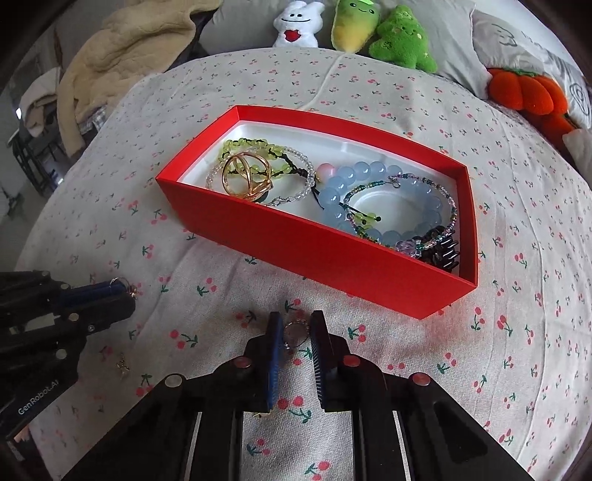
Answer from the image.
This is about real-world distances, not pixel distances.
As the crow flies, point (338, 396) to point (271, 182) is 10.7 cm.
As the crow flies, point (311, 455) to point (162, 344) is 10.9 cm.
As the crow flies, point (293, 422) to point (191, 77) is 53.8 cm.
Point (271, 182) sits 12.0 cm from the camera.
Relative to the camera, point (311, 455) sits at a depth of 8.7 cm.
